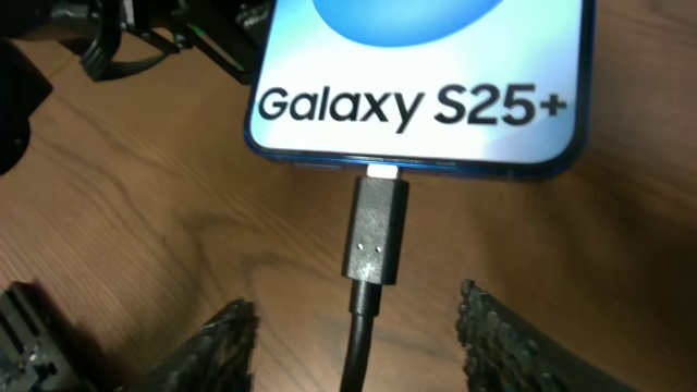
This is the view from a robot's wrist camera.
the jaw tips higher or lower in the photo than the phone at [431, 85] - Lower.
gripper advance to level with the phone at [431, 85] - 0.8 centimetres.
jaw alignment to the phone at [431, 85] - Right: 1.9 centimetres, then up: 6.1 centimetres.
